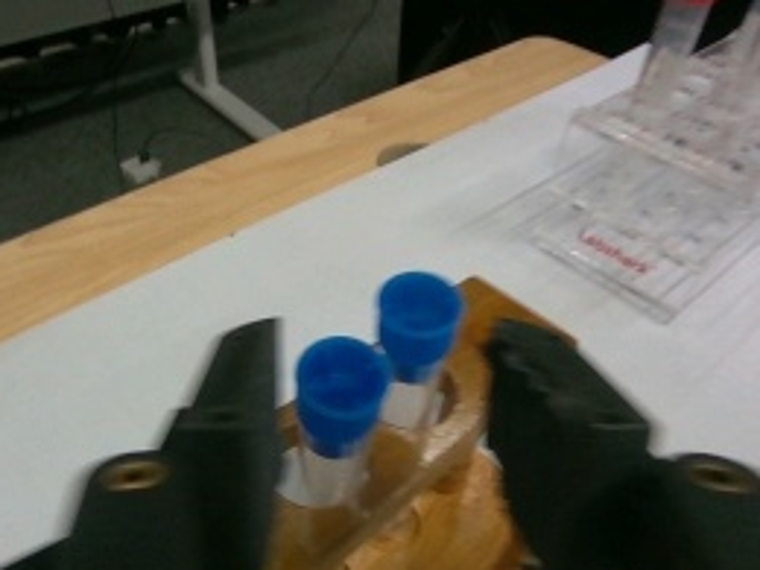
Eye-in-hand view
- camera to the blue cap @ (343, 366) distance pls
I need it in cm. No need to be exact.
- 9 cm
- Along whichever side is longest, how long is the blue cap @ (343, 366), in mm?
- 17 mm
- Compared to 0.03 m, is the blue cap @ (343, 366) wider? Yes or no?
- no
